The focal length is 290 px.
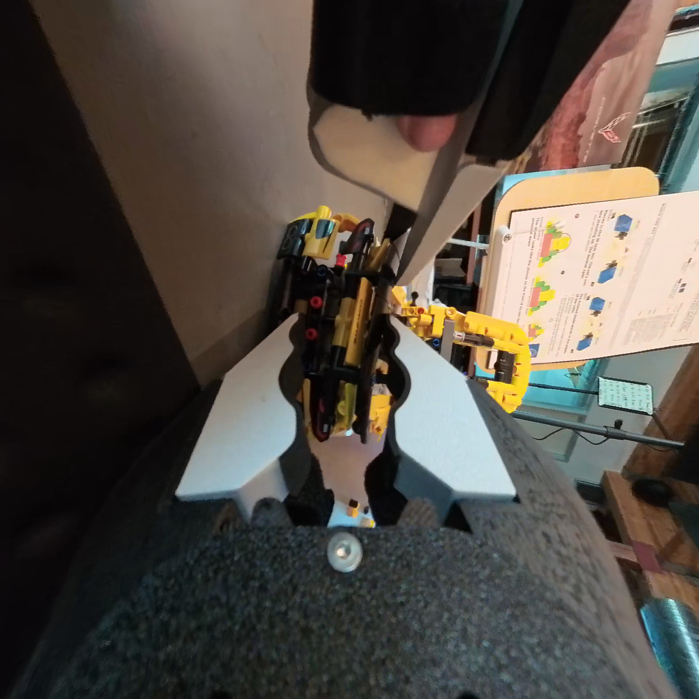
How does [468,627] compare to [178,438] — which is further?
[178,438]

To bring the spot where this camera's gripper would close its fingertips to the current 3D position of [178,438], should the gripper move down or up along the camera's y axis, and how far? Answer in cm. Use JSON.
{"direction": "down", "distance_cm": 3.8}

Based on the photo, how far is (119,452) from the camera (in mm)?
75

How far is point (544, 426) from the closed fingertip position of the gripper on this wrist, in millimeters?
5522

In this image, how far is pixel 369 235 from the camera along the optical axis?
15.1 centimetres

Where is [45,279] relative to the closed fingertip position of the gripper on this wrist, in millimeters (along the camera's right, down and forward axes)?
(-60, 1, -93)

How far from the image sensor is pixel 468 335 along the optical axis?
0.216 m

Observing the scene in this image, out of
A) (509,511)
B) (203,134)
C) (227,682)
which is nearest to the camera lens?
(227,682)

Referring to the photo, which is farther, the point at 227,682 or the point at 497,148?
the point at 497,148

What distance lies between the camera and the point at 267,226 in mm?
148

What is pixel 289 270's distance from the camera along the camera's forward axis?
14.5cm

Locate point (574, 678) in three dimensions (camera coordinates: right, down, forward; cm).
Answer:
(2.9, 4.2, 3.8)

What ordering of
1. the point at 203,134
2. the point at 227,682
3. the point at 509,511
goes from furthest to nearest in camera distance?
the point at 203,134
the point at 509,511
the point at 227,682

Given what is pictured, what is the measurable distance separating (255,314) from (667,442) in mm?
983

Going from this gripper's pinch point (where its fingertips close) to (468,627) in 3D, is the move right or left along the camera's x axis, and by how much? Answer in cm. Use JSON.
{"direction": "right", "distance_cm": 1.8}

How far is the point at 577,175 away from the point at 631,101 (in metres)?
0.085

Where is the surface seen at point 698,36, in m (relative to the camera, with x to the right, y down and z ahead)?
(3.000, -2.690, 2.518)

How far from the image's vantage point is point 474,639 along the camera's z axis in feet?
0.133

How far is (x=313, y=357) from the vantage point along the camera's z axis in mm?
141

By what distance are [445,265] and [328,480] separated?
2216mm

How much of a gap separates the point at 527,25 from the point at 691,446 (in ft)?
3.228

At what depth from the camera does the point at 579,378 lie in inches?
172.41

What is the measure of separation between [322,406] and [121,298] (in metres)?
0.086

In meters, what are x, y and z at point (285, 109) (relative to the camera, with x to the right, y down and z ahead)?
(-0.033, -0.123, 0.150)

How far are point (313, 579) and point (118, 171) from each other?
11.4 cm

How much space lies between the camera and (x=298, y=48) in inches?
6.06

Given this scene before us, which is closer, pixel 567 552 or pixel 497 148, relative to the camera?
pixel 567 552
